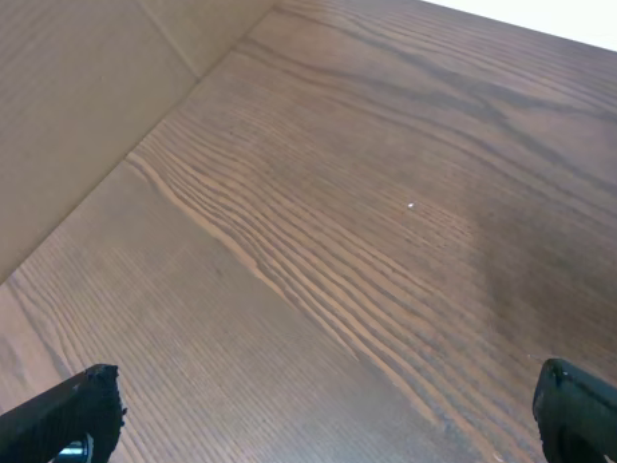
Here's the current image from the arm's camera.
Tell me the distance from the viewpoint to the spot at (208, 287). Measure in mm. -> It's 405mm away.
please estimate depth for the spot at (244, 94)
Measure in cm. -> About 51.3cm from the camera.
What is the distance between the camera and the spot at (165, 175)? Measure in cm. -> 49.1cm or so.
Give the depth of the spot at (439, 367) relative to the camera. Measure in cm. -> Looks like 31.1cm.
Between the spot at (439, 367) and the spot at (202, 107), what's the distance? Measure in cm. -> approx 39.5cm
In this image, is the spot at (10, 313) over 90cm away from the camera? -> no
